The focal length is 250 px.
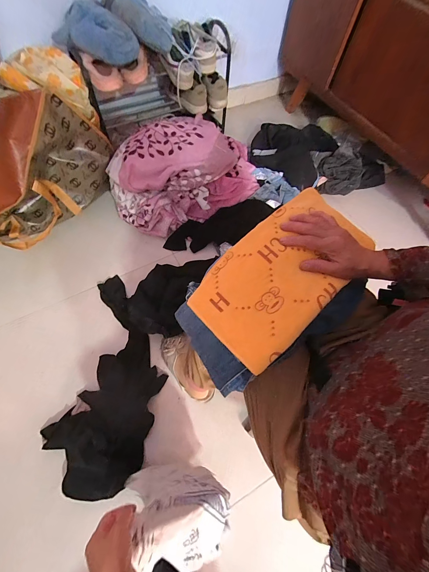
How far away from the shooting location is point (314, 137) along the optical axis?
1296 millimetres

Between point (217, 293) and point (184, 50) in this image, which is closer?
point (217, 293)

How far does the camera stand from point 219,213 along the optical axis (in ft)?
3.388

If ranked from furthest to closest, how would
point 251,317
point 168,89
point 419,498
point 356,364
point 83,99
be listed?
point 168,89
point 83,99
point 251,317
point 356,364
point 419,498

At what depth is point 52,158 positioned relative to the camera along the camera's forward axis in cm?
86.9

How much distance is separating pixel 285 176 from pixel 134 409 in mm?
1094

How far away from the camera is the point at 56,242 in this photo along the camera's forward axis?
1.015 metres

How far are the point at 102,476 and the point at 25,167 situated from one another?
0.889m

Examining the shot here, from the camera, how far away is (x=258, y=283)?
0.424 metres

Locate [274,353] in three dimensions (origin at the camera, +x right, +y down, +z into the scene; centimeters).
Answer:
(9.2, 10.4, 38.9)

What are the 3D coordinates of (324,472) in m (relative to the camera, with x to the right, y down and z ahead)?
(0.124, 0.210, 0.286)

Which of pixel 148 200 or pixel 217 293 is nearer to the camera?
pixel 217 293

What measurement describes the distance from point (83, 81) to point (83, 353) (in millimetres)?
962

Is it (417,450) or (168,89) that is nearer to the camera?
(417,450)

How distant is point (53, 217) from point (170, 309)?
0.574m

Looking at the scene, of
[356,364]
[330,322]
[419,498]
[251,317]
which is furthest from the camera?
[330,322]

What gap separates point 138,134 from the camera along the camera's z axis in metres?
0.940

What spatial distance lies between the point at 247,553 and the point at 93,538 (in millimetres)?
523

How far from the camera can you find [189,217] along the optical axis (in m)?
1.021

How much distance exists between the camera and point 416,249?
1.328 feet

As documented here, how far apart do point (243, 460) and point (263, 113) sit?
165.8cm

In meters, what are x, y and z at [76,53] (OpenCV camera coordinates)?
(-0.489, -0.826, 0.902)

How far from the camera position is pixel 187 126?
0.941 metres
